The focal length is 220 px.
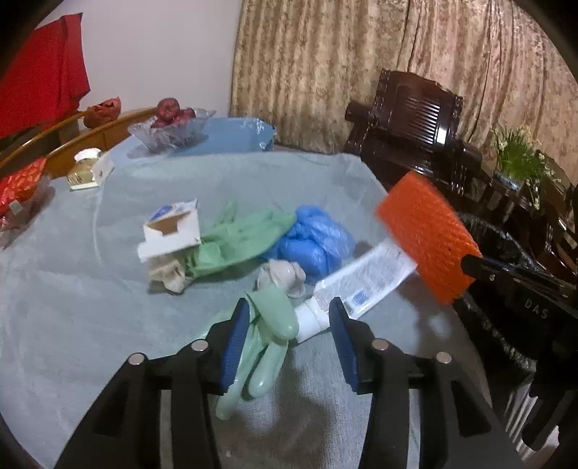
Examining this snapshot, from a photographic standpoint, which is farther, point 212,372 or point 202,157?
point 202,157

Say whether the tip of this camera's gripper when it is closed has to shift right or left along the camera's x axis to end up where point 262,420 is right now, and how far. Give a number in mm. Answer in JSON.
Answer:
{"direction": "left", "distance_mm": 19}

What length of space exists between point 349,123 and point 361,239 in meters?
1.892

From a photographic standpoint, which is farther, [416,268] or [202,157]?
[202,157]

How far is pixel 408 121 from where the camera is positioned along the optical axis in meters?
1.310

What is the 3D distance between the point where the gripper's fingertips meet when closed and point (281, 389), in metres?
0.076

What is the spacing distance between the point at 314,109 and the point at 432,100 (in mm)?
1087

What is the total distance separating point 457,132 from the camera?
1.239 m

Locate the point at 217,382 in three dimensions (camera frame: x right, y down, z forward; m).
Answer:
(-0.024, 0.046, 0.061)

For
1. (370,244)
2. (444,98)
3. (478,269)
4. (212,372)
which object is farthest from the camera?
(444,98)

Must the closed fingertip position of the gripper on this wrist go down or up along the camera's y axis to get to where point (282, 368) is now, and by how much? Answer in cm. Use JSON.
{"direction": "down", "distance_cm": 6.2}

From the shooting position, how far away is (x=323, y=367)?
15.9 cm

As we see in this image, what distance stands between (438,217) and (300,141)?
213.0 cm

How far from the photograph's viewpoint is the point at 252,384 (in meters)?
0.120

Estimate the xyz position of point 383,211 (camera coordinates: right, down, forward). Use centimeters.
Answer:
(9.7, -3.5, 21.2)

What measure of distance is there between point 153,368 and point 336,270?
170mm

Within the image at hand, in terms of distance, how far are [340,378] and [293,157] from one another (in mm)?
400

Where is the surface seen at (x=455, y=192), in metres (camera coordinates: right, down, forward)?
(0.928, -0.295, 0.952)

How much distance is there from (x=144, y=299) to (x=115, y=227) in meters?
0.157

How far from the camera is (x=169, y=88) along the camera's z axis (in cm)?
130.3

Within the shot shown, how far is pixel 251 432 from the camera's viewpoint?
114mm

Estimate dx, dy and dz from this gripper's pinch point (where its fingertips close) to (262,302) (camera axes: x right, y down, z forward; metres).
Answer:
(-0.019, 0.005, 0.022)

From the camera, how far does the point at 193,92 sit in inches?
61.08

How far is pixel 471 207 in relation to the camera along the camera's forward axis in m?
1.170

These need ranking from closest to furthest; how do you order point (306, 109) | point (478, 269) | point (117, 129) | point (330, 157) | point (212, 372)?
1. point (212, 372)
2. point (478, 269)
3. point (330, 157)
4. point (117, 129)
5. point (306, 109)

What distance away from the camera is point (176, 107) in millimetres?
462
